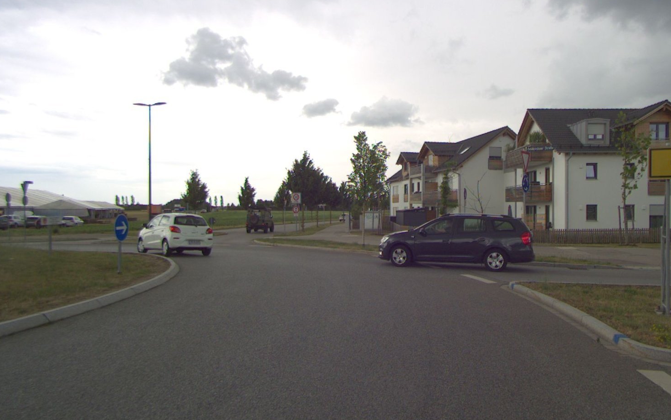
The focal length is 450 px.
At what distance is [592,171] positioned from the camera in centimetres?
3137

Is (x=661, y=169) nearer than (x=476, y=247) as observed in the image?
Yes

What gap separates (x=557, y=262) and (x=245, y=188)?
164 ft

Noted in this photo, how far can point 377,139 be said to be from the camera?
1449 inches

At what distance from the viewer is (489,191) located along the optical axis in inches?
1743

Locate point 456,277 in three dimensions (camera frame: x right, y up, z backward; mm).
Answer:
(2759, -1472, -10073)

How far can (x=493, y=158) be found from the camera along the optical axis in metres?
44.3

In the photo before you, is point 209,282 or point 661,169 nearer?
point 661,169

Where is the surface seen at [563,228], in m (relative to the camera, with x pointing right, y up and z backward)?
(14.46, -1.14, -27.49)

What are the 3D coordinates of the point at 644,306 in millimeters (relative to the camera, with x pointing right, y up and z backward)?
(4724, -1421, -6557)

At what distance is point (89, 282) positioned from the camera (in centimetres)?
850

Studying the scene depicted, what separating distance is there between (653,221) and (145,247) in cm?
3317

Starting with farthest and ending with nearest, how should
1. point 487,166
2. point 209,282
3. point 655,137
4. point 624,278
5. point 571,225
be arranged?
point 487,166
point 655,137
point 571,225
point 624,278
point 209,282

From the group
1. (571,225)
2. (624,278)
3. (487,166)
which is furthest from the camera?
(487,166)

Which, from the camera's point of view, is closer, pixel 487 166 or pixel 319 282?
pixel 319 282

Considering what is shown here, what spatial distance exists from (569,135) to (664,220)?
895 cm

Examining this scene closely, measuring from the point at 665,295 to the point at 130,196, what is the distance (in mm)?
11122

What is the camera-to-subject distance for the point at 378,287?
28.7 ft

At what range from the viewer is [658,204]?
102 ft

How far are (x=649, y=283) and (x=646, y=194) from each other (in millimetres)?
27671

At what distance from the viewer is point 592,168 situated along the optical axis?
31.4m

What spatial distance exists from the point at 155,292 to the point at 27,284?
2.10 meters

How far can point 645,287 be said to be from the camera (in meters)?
8.31
